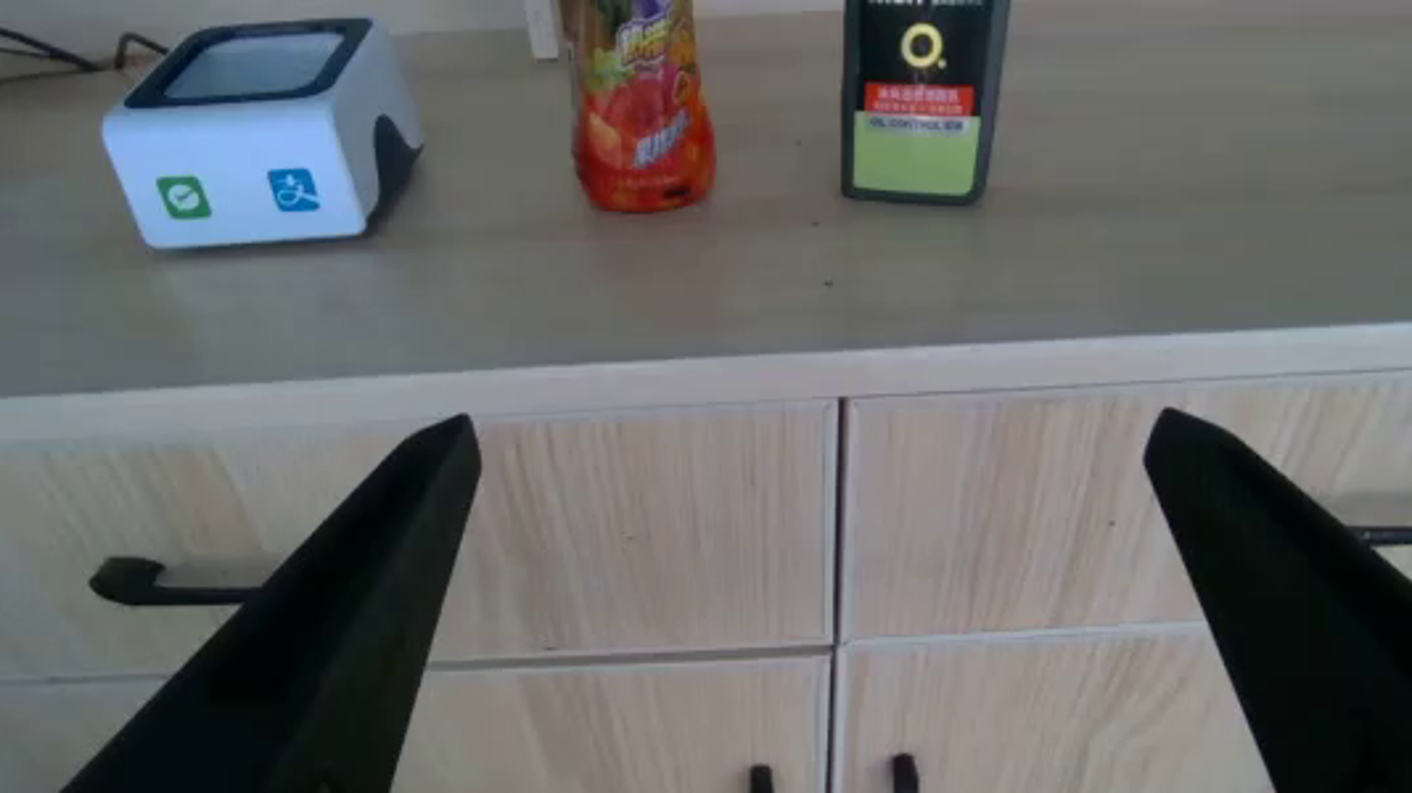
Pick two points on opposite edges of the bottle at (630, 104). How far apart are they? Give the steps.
Physical size ≈ 4.8 cm
Edges: (579, 108), (702, 99)
Size in the image = sqrt((702 - 579)^2 + (108 - 99)^2) = 123 px
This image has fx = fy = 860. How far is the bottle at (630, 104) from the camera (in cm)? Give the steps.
Distance from the camera = focal length * physical size / size in the image = 860 * 4.8 / 123 = 33.6 cm
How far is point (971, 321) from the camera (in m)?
0.265
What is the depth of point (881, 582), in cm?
31.4
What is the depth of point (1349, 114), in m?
0.393
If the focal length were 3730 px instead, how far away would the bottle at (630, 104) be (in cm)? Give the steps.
Distance from the camera = focal length * physical size / size in the image = 3730 * 4.8 / 123 = 145.6 cm
